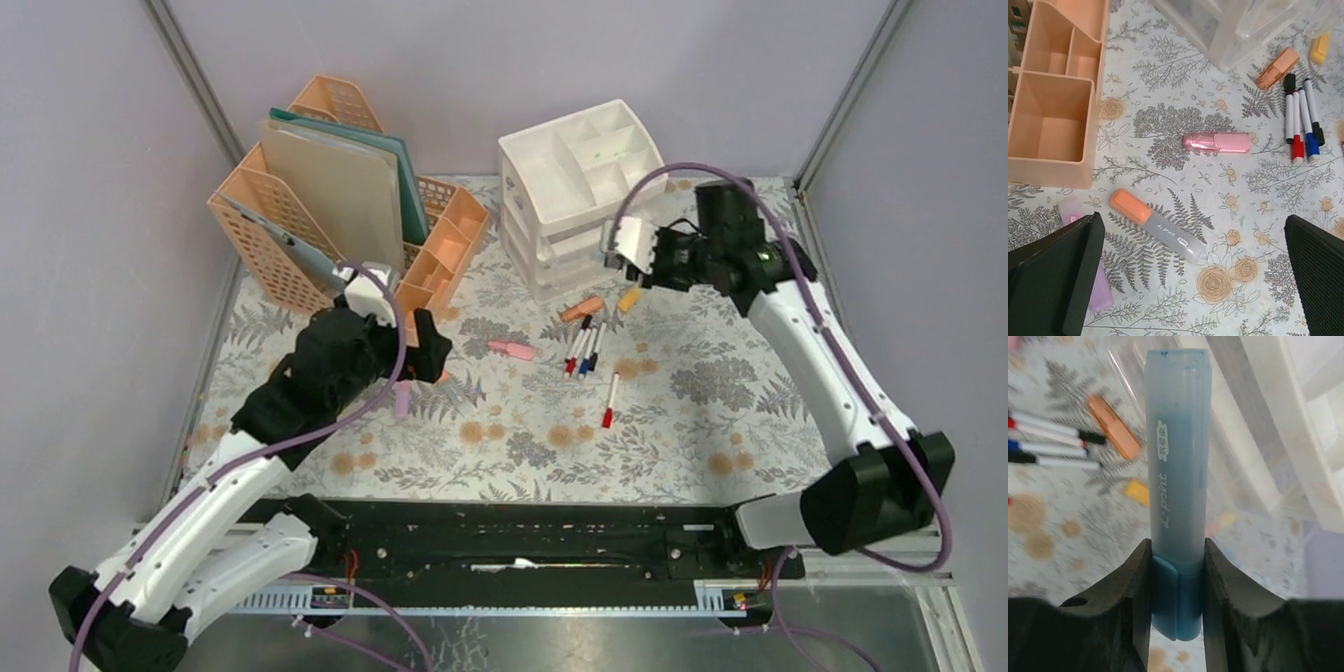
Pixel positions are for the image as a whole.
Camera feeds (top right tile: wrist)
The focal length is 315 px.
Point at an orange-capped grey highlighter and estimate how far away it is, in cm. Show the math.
Location: (1156, 225)
Edges: (1112, 194), (1200, 255)
Apparent span = sqrt((1200 - 1112)^2 + (255 - 194)^2) = 107 px
Actual span ≈ 11.5 cm
Distance from the camera = focal length * actual span / apparent span = 315 * 11.5 / 107 = 33.9 cm
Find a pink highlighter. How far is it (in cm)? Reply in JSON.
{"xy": [1218, 142], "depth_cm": 38.6}
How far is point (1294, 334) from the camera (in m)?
0.355
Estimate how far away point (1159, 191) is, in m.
0.366
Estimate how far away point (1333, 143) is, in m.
0.443
